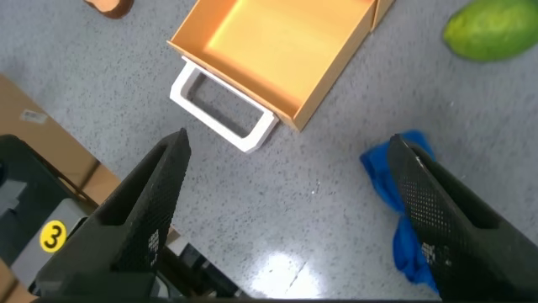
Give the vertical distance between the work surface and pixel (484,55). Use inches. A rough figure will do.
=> 1
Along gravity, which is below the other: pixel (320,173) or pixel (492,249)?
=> pixel (320,173)
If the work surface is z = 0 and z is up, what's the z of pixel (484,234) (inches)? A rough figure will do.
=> 10
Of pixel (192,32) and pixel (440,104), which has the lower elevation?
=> pixel (440,104)
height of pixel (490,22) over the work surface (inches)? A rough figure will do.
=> 2
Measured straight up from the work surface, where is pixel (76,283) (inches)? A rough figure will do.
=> 11
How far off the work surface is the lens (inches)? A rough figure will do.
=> 13
